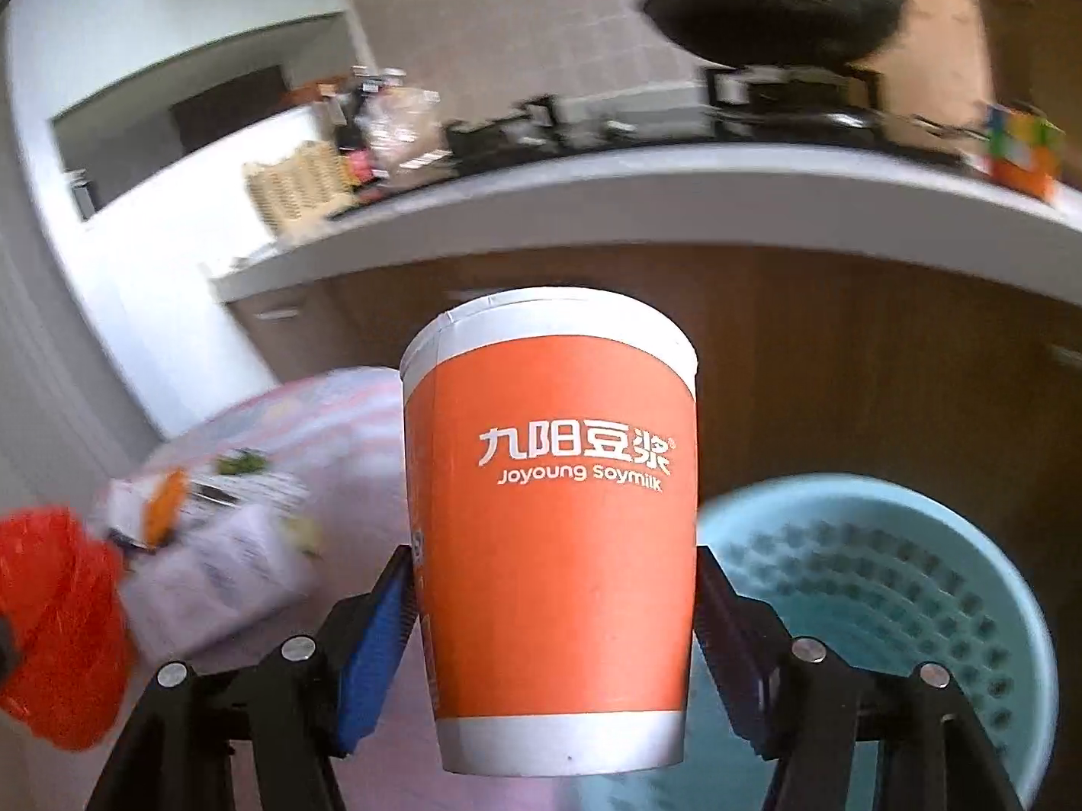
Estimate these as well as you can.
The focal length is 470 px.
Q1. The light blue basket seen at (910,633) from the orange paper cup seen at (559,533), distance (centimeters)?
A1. Best guess: 31.8 cm.

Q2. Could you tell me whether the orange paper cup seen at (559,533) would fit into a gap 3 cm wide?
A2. no

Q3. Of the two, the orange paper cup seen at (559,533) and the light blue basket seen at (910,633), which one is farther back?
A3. The light blue basket is the farther one.

